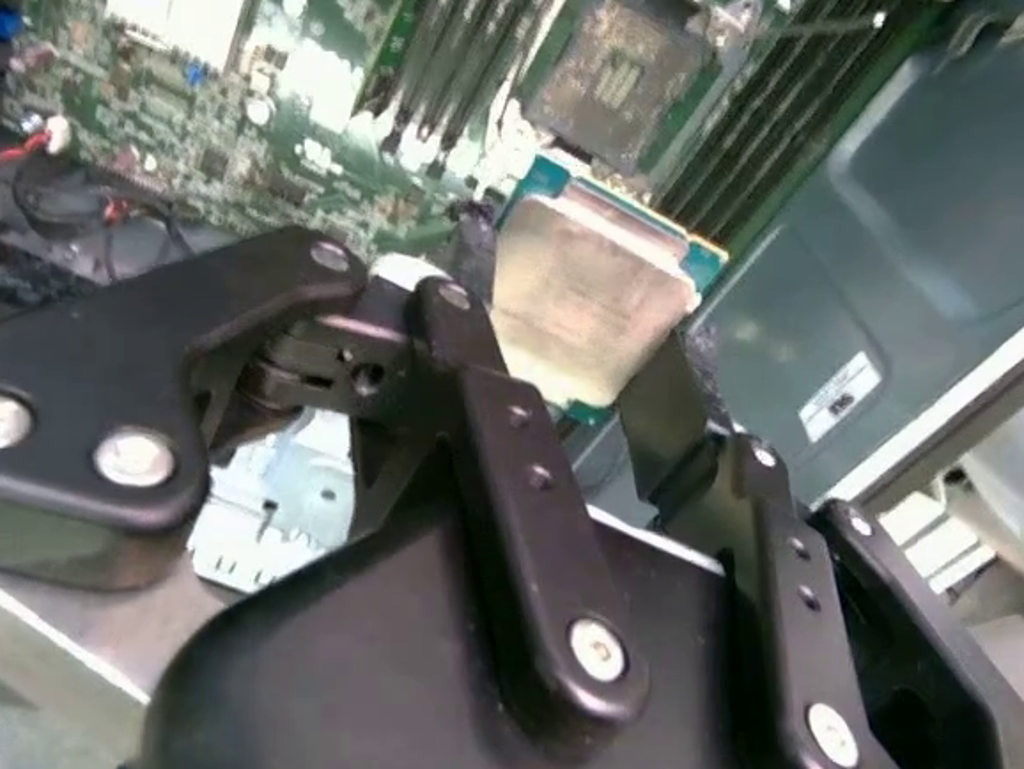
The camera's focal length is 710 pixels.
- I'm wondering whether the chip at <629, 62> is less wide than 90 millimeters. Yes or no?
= Yes
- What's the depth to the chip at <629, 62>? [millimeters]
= 268
